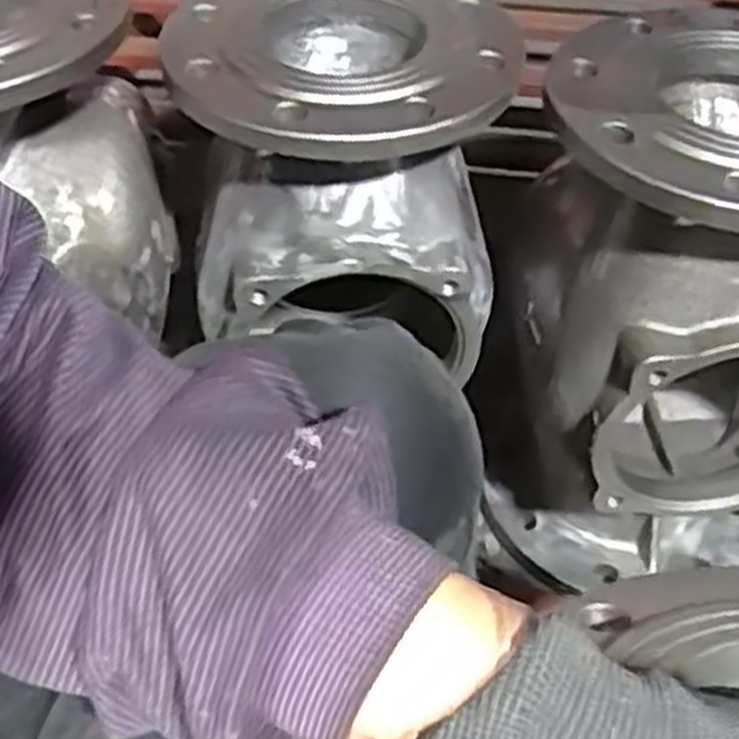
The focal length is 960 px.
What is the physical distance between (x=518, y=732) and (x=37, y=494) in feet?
0.405

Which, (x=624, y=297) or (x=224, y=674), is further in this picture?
(x=624, y=297)

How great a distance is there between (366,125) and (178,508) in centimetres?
32.6

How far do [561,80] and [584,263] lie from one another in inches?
4.26

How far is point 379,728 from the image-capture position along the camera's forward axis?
0.762 ft

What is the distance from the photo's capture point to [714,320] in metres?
0.535

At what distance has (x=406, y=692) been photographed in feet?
0.749

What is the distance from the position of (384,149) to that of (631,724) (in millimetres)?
345

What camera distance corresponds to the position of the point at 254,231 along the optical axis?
57.4 cm

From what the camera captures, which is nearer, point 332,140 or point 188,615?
point 188,615

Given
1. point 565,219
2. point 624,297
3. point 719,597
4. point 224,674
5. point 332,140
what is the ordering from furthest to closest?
point 565,219
point 624,297
point 332,140
point 719,597
point 224,674

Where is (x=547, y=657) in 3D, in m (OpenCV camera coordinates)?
(0.039, 0.062, 0.220)

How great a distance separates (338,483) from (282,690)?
0.051 metres

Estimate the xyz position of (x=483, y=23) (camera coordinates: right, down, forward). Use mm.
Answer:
(70, -212, 571)

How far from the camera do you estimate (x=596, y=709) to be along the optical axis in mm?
218

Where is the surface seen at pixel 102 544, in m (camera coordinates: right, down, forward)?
(-0.064, 0.041, 0.233)

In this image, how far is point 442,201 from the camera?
582mm

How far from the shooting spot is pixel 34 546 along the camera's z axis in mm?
238

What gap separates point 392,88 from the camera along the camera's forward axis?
53.0cm

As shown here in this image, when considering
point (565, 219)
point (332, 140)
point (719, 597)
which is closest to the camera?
point (719, 597)

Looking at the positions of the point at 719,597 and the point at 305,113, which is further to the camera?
the point at 305,113

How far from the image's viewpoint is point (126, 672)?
0.239m

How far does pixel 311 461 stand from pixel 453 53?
0.382m
